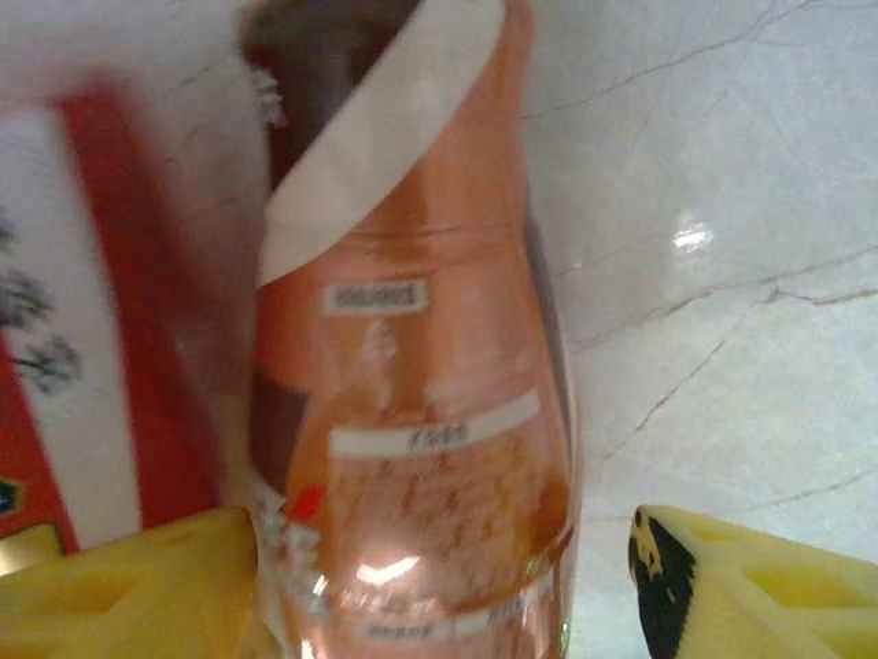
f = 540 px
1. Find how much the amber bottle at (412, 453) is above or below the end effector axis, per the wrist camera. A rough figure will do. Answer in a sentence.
Viewed through the wrist-mounted camera, the amber bottle at (412, 453) is displaced vertically from the gripper's boresight by 1 in up.
